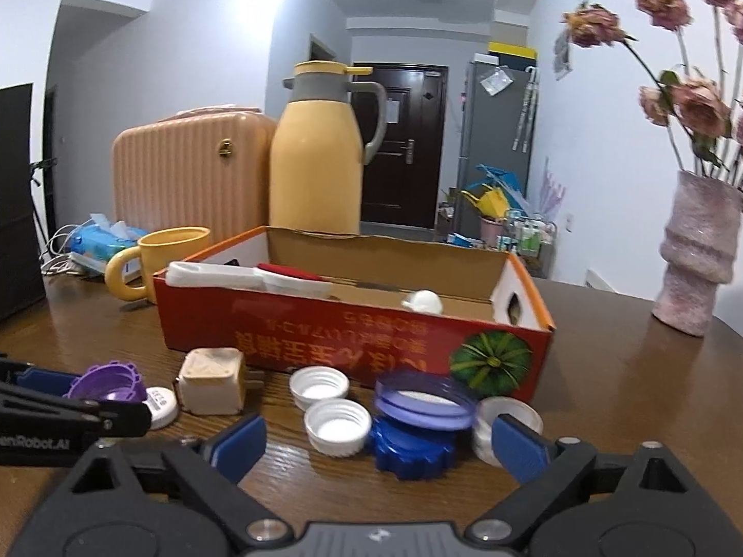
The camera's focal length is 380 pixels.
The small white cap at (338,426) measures 41 mm across.
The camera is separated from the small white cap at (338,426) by 235 mm.
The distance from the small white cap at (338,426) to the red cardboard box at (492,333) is 119 mm.
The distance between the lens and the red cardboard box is 252 mm.
